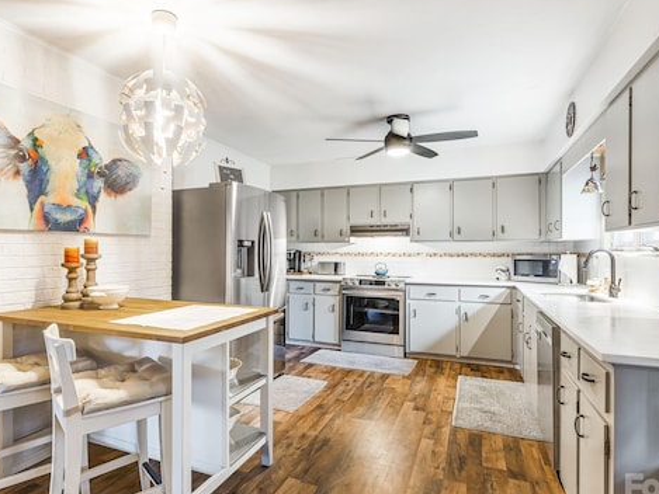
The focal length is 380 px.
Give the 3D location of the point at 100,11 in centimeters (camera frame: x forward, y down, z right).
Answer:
(203, -125, -122)

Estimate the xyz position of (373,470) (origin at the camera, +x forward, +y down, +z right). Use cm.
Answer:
(216, 129, 25)

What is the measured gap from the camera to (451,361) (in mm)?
4336

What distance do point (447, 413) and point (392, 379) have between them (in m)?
0.82

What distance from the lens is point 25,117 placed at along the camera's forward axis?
85.6 inches

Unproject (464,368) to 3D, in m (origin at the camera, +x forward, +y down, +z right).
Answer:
(4.10, 1.31, 1.45)

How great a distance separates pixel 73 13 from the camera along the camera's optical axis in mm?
2046

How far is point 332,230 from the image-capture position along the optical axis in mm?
5287

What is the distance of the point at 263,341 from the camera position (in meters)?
2.19

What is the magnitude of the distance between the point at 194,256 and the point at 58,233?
1.07 meters

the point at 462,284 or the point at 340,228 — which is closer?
the point at 462,284

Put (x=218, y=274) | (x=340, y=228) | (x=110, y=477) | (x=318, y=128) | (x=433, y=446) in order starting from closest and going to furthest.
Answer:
(x=110, y=477) → (x=433, y=446) → (x=218, y=274) → (x=318, y=128) → (x=340, y=228)

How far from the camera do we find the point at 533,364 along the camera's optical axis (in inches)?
110

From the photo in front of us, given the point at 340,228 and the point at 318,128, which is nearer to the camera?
the point at 318,128

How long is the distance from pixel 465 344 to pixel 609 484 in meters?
3.02

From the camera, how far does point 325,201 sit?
5.35 m

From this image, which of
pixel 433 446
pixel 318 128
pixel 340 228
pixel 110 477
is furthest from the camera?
pixel 340 228

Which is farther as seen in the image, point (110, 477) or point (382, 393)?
point (382, 393)

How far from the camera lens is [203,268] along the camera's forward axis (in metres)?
3.24

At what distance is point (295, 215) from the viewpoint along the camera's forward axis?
550 cm

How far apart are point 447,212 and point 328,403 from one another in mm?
2795

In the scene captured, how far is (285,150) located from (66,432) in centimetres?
403

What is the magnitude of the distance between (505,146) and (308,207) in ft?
8.54
